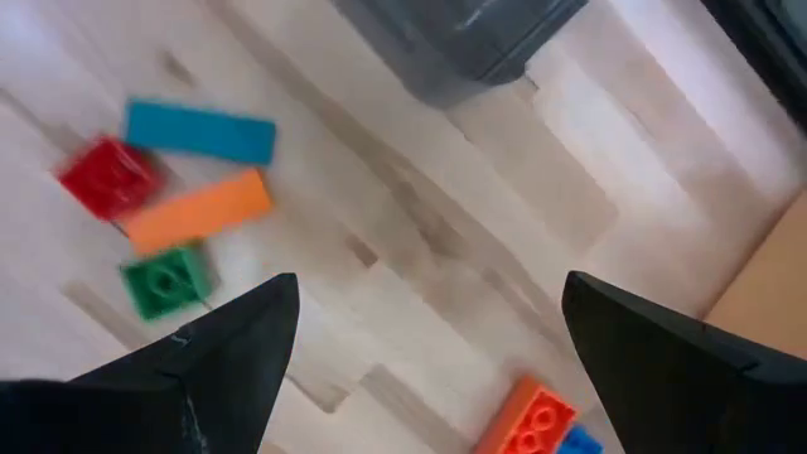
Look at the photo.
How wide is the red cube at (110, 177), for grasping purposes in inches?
1.4 inches.
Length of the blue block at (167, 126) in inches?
2.8 inches.
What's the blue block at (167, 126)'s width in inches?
0.8 inches.
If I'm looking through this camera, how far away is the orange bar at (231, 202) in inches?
8.3 inches.
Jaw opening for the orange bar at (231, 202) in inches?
0.9 inches.
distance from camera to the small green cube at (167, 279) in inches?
8.0 inches.
